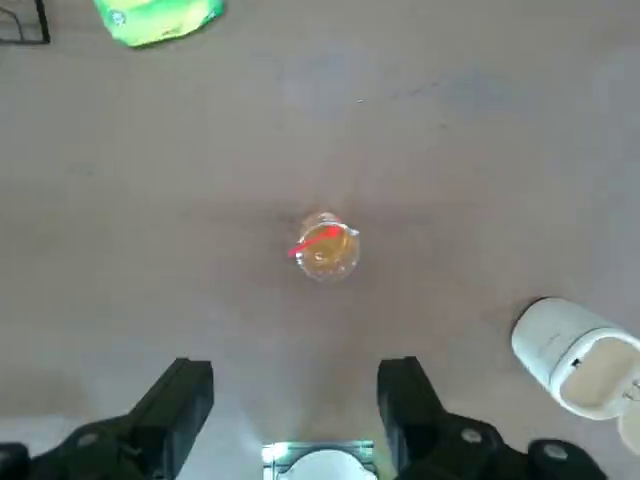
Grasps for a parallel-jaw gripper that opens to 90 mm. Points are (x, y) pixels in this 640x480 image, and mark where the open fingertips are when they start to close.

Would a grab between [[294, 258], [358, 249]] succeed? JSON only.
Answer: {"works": true}

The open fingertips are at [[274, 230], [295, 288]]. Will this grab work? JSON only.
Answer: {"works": false, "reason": "misses"}

